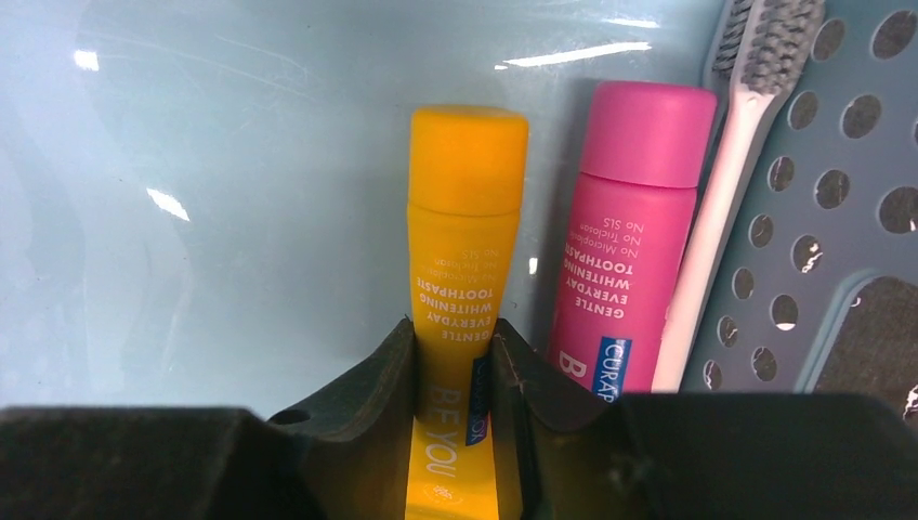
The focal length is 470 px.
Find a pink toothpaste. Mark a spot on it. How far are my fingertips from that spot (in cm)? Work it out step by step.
Where the fingertips would meet: pixel (453, 325), depth ≈ 14.9 cm
Pink toothpaste: pixel (652, 118), depth ≈ 10.4 cm
Ahead = object depth - fingertip depth = 10.4 - 14.9 = -4.5 cm
Right of the fingertips ≈ 4.5 cm
Down from the fingertips ≈ -5.2 cm
Straight-line distance = sqrt(ahead^2 + right^2 + down^2) = sqrt((-4.5)^2 + 4.5^2 + (-5.2)^2) = 8.2 cm
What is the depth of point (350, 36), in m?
0.120
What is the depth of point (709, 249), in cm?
11.9
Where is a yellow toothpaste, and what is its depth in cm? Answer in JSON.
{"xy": [467, 167], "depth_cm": 10.3}
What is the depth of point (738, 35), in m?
0.106
